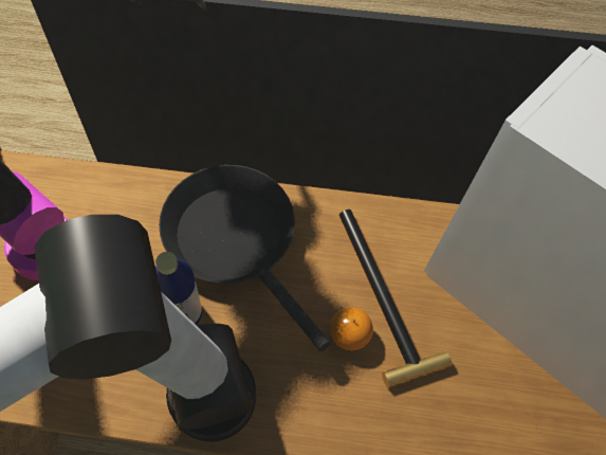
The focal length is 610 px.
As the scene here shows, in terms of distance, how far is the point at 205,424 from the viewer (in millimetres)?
857

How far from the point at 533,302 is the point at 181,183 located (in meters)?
0.62

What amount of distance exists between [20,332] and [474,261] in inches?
26.67

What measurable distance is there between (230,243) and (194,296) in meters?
0.18

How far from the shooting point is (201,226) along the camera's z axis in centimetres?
110.4

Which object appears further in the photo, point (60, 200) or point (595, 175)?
point (60, 200)

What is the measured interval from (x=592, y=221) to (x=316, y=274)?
474 mm

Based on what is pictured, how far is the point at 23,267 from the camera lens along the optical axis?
1.01 metres

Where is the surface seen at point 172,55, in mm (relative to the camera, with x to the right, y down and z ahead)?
(-297, -391, 1374)

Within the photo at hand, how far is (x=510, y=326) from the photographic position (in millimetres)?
1004

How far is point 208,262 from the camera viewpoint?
42.12 inches

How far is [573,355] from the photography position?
0.93 m

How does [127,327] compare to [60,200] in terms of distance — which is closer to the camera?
[127,327]

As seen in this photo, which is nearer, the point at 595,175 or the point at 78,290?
the point at 78,290

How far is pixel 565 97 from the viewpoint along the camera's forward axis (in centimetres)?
75.0

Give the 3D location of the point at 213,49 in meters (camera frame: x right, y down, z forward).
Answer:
(-0.201, -0.396, 1.345)

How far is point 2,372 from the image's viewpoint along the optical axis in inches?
19.92
